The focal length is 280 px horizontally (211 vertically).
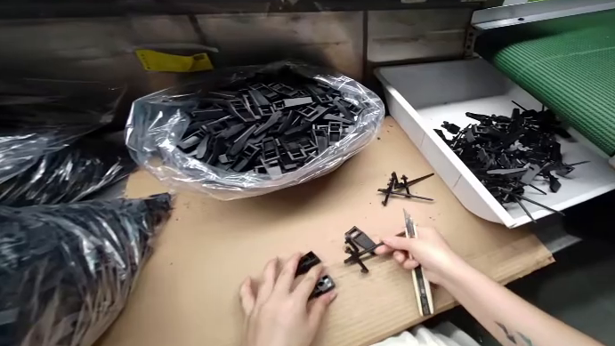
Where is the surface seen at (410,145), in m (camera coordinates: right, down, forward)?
(0.198, -0.065, 0.534)

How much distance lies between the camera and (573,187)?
0.375 m

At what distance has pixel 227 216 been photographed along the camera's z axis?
0.510 metres

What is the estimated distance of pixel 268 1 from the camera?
1.328ft

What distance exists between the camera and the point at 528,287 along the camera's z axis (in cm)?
100.4

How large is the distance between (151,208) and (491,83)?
2.490 feet

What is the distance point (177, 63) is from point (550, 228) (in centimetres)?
68.4

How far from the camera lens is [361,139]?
0.411m

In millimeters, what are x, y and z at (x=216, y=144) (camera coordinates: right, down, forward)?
(-108, -52, 411)

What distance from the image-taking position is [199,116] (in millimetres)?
448

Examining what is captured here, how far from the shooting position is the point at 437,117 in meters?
0.576

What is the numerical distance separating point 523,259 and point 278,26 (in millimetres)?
608

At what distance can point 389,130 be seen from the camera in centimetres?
56.7

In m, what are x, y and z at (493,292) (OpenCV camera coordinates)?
(0.188, 0.165, 0.285)

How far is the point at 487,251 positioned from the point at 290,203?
312mm

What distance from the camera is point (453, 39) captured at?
1.642 ft

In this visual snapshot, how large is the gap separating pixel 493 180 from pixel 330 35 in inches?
16.86
